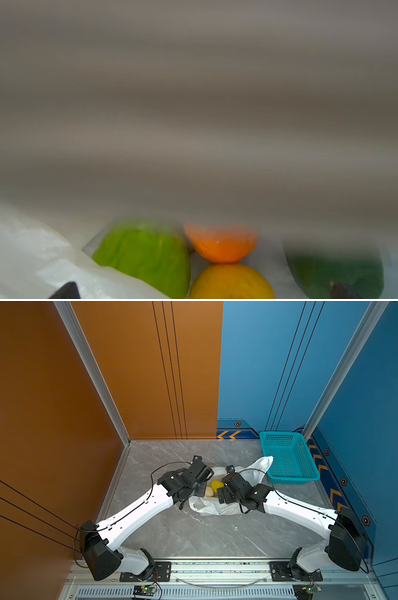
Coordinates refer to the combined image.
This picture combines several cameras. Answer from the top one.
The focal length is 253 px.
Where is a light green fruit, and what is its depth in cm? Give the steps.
Pixel: (145, 260)
Edges: (107, 231), (190, 271)
Size in the image = sqrt((190 - 107)**2 + (271 - 231)**2) = 92 px
Real size ~ 7.9 cm
Distance from the camera = focal length * real size / size in the image = 253 * 7.9 / 92 = 21.7 cm
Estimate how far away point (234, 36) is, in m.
0.283
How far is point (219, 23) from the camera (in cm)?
28.8
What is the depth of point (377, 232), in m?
0.228
